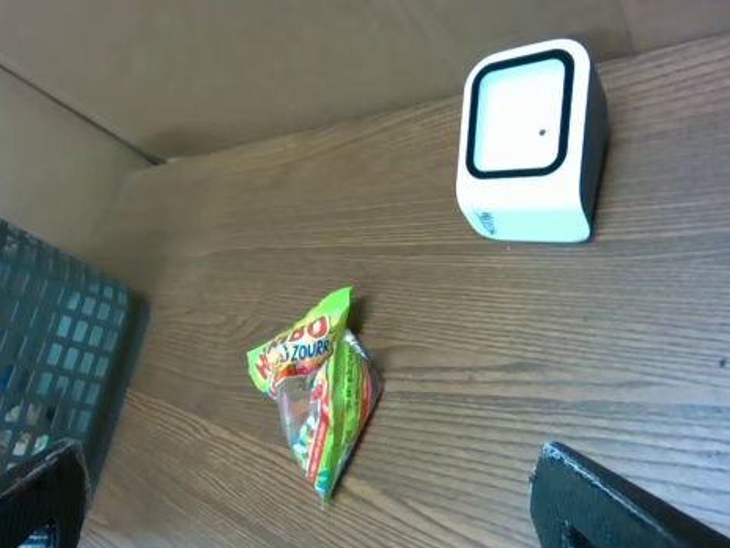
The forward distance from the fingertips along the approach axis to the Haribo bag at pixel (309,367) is 0.295 metres.
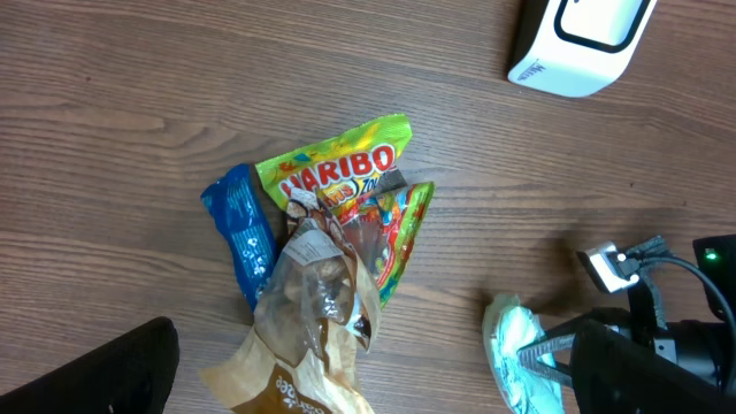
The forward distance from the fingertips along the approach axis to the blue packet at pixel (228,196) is 0.207 metres.
